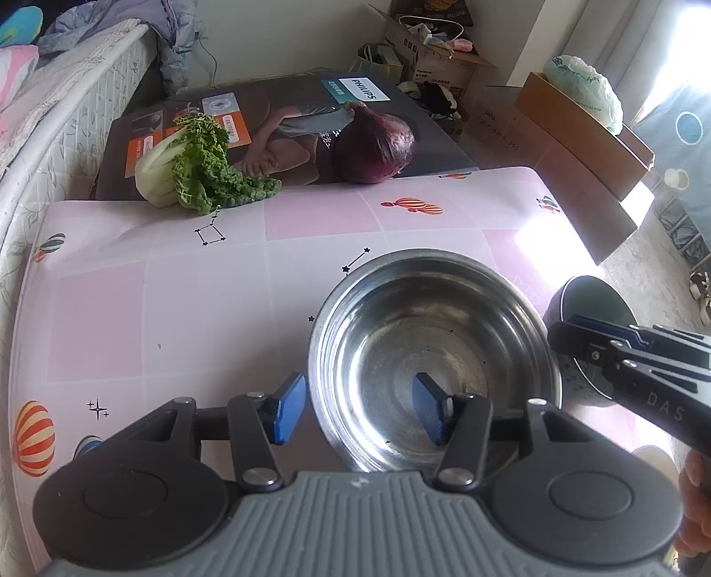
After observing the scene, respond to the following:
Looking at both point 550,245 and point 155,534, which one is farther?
point 550,245

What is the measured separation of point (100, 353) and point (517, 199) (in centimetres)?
46.2

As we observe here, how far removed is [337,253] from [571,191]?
75.2cm

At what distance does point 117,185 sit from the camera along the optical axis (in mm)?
333

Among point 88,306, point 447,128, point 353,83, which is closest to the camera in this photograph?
point 88,306

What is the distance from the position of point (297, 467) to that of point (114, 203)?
35.4cm

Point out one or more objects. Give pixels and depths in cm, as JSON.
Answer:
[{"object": "steel bowl", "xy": [433, 351], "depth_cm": 23.4}, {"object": "desk", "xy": [178, 311], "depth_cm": 22.2}]

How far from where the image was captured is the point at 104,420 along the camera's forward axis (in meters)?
0.17

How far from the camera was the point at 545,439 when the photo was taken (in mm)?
67

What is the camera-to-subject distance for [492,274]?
9.09 inches

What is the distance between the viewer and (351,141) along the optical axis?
1.118 feet

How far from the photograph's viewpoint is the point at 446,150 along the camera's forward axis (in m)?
0.46

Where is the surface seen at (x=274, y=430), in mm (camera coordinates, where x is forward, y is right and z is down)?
(95, -26, 40)

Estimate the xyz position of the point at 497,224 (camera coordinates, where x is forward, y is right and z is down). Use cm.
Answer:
(32.4, 14.7, -8.1)

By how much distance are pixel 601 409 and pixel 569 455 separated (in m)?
0.27

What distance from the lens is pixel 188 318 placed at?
221 millimetres

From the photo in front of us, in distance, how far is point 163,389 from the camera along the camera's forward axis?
194 mm

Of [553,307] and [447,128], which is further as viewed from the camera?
[447,128]
